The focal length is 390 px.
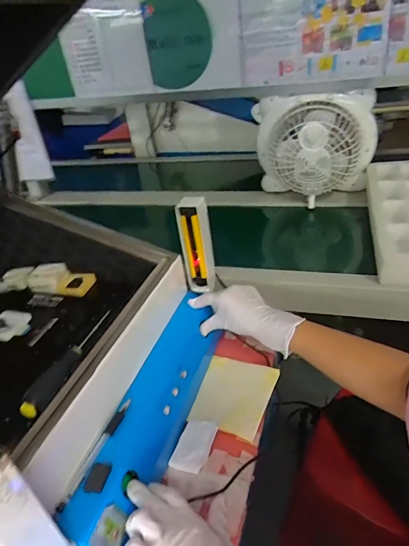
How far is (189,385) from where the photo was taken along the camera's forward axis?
53.9cm

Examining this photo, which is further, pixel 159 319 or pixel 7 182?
pixel 7 182

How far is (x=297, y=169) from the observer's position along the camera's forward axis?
84.0 cm

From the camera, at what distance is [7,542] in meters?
0.280

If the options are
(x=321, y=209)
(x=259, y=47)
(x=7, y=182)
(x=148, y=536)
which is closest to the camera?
(x=148, y=536)

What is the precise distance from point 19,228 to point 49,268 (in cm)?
9.0

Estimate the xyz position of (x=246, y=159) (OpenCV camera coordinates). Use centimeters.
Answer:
(13.8, -36.8, 125.5)

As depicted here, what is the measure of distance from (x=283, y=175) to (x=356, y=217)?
0.648 feet

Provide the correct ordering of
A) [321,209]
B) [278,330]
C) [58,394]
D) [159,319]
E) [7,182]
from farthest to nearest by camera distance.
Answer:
[321,209]
[7,182]
[159,319]
[278,330]
[58,394]

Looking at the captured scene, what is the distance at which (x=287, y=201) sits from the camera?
925 millimetres

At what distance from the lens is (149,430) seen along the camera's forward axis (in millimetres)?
472

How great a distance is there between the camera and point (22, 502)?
0.947ft

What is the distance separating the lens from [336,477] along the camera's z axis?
68.8cm

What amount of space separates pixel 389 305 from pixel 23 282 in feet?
2.008

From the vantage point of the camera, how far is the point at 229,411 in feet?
1.858

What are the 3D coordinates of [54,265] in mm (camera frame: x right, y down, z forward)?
(-259, -13, 671)

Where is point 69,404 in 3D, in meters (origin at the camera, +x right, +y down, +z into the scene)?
(-0.151, 0.147, 0.437)

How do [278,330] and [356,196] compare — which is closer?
[278,330]

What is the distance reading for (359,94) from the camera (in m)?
0.789

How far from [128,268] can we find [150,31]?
1.673 feet

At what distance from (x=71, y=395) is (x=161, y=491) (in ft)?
0.475

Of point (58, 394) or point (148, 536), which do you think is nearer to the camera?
point (148, 536)

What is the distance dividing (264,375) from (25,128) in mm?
891
